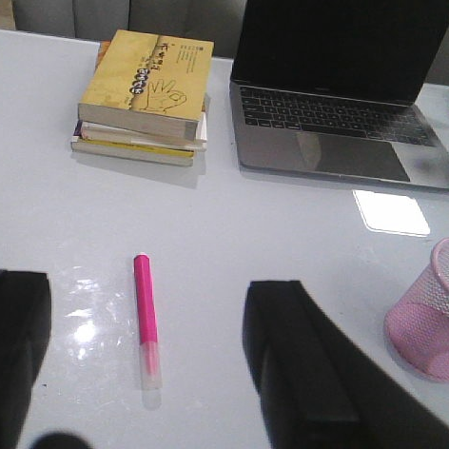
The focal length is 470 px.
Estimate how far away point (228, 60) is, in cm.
80.3
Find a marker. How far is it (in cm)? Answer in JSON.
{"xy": [147, 324], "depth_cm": 40.7}
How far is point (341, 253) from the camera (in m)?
0.512
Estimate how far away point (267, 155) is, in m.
0.610
